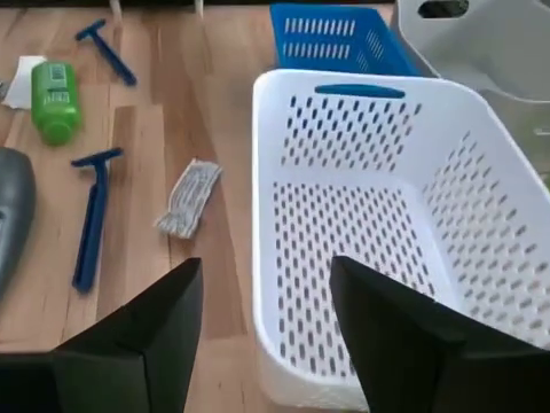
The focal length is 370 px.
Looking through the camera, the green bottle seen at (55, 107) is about 12 inches away.
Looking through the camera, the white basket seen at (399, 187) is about 12 inches away.
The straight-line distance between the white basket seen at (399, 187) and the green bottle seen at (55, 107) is 11 inches.
